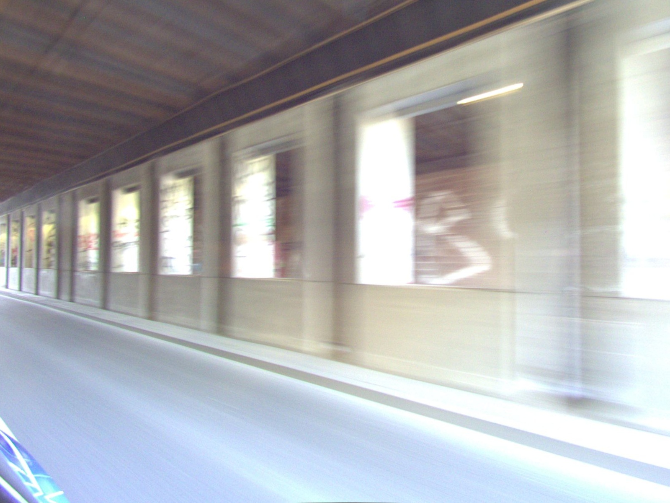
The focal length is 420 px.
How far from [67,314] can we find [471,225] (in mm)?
11976

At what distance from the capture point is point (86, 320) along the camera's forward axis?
1143cm

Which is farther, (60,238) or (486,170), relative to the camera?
(60,238)

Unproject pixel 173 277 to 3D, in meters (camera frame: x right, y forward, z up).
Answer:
(-3.69, 9.72, -0.58)

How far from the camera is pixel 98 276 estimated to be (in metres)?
12.7

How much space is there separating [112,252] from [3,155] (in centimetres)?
540

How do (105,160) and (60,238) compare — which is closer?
(105,160)

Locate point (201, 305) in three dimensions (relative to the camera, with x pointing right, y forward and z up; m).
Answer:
(-2.68, 8.55, -1.06)

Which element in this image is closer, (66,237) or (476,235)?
(476,235)

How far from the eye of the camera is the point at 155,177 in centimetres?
1036

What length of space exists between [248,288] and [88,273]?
9.19 m

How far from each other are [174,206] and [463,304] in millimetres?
7698

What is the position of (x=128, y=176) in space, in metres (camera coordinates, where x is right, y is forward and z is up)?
(-5.49, 11.38, 1.94)

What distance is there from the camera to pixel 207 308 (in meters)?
8.37

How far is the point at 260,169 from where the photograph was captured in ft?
26.2

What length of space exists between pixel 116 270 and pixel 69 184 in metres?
5.67

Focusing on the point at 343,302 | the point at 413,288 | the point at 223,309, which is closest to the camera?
the point at 413,288

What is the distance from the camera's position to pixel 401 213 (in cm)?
599

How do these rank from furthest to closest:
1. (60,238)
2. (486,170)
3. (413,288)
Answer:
(60,238)
(486,170)
(413,288)

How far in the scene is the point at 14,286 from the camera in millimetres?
21002

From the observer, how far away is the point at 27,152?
1336 cm

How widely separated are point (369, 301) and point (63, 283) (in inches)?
555

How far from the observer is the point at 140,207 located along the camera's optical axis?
35.4ft
